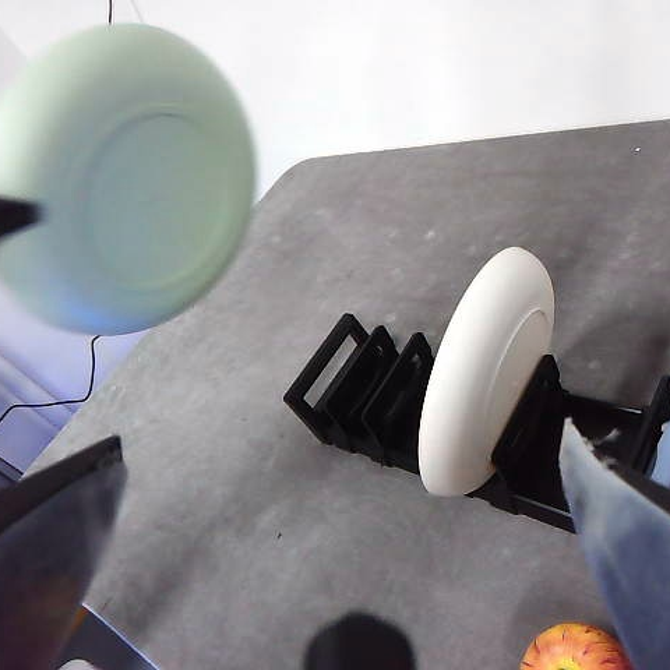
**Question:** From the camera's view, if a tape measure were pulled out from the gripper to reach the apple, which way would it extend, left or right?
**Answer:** right

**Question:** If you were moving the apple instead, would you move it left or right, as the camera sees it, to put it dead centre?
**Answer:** left

